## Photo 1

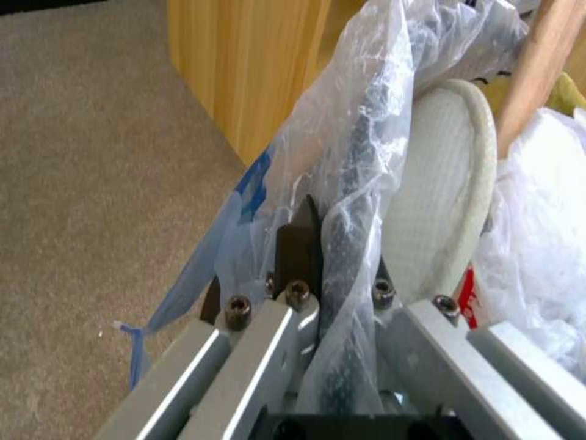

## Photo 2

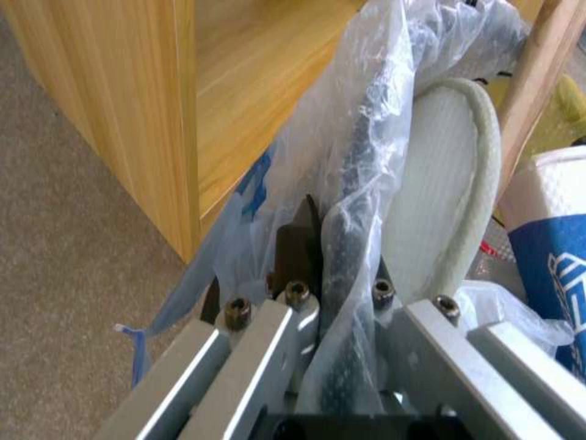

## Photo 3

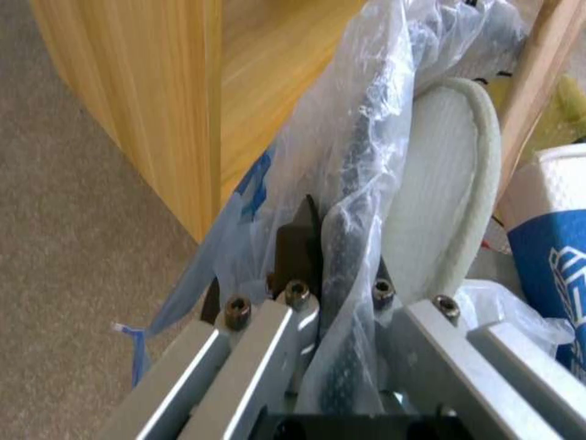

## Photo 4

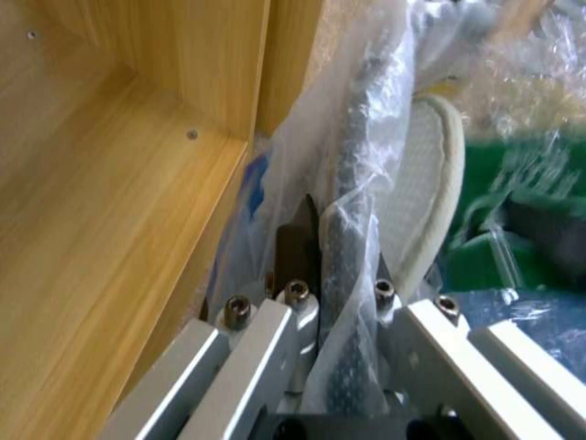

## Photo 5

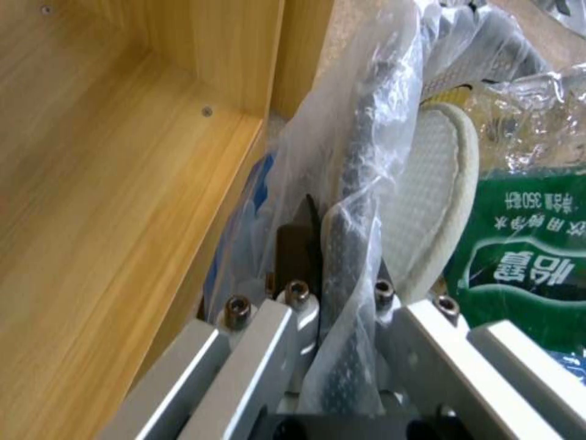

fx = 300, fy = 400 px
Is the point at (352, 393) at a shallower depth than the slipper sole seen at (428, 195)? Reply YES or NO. YES
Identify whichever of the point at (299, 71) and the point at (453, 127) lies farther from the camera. the point at (299, 71)
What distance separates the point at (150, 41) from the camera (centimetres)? ~41.8 cm
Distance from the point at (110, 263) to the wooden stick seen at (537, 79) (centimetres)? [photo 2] ~44.4 cm
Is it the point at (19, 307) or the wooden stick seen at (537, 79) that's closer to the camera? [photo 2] the wooden stick seen at (537, 79)
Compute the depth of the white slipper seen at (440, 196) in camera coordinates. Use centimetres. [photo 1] ~13.3 cm
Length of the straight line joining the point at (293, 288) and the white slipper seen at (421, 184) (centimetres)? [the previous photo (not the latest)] ~7.8 cm
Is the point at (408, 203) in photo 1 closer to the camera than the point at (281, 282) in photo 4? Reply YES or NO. NO
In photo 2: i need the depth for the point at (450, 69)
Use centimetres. ~15.6 cm
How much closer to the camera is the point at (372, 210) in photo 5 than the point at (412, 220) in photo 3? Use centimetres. 3.3 cm
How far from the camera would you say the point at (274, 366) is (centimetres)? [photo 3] ~7.9 cm
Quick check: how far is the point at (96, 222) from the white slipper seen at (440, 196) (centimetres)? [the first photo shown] ~47.7 cm
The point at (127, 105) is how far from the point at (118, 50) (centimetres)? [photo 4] ~6.8 cm
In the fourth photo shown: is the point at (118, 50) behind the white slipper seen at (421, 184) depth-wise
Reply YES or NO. YES
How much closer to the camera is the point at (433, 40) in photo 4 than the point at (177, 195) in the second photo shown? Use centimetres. 17.7 cm
